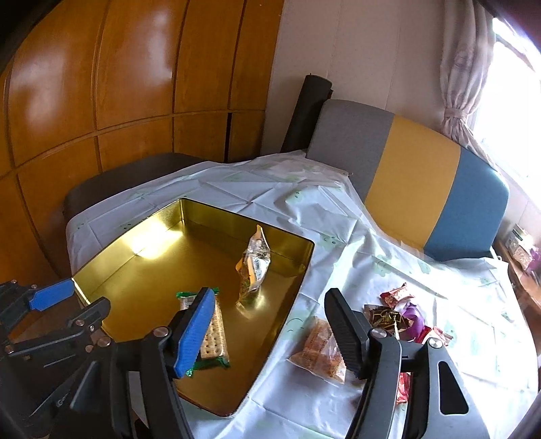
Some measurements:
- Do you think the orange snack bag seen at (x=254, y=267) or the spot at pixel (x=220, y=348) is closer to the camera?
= spot at pixel (x=220, y=348)
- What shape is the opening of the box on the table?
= Rectangular
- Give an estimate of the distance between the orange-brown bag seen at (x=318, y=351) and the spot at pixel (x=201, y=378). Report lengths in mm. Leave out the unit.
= 138
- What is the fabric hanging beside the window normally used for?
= Covering the window
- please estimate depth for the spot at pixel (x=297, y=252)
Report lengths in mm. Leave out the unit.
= 338
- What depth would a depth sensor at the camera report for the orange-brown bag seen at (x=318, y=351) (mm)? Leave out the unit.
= 212
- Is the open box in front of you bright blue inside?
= No, the inside of the open box is a golden yellow-brown.
